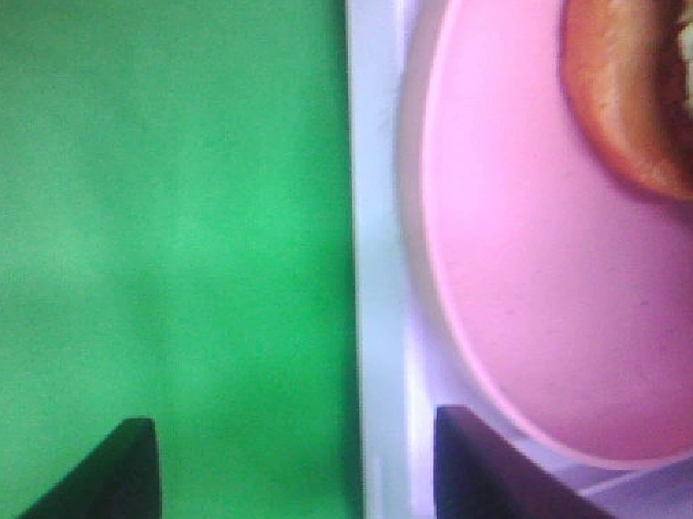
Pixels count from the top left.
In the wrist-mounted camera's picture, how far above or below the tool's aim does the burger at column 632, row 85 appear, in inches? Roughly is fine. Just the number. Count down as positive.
-2

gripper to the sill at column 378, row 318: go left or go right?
right

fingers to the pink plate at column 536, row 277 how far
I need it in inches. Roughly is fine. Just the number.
6

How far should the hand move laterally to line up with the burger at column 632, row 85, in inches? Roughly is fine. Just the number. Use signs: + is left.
-4

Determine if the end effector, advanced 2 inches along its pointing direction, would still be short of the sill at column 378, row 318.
yes

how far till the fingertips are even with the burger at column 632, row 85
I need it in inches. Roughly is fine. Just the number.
5

